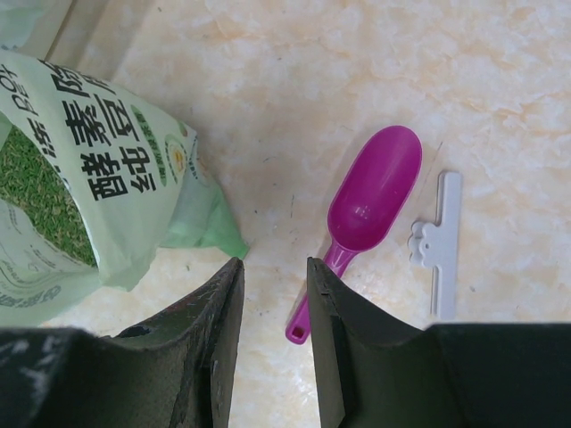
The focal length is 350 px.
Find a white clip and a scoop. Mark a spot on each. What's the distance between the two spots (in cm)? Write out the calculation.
White clip: pixel (433, 244), depth ≈ 34.2 cm
Scoop: pixel (373, 192), depth ≈ 33.1 cm
Difference in the image plane ≈ 8.0 cm
Depth difference = 34.2 − 33.1 = 1.1 cm
Distance = √(difference in the image plane² + depth difference²) = √(8.0² + 1.1²) = 8.1 cm
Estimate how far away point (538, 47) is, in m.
0.35
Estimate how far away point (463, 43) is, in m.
0.36
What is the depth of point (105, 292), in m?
0.39
